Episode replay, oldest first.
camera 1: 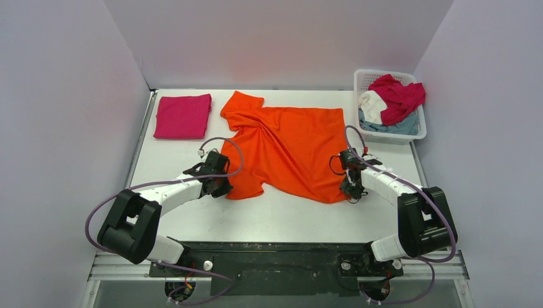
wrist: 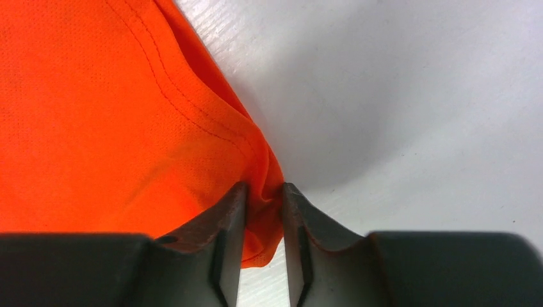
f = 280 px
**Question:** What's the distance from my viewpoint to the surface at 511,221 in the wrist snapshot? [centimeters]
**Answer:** 16

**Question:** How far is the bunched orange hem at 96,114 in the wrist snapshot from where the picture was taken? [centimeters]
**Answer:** 12

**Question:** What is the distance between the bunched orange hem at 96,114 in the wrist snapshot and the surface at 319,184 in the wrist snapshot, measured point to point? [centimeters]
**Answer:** 11

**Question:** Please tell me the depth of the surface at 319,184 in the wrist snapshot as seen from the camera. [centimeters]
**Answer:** 15

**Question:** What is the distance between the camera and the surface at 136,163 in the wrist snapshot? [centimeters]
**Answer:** 13

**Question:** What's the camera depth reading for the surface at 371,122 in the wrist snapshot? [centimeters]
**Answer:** 13

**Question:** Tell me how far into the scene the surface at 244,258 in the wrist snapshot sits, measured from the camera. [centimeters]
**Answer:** 15

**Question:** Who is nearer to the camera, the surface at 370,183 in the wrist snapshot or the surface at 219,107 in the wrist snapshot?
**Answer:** surface at 219,107 in the wrist snapshot

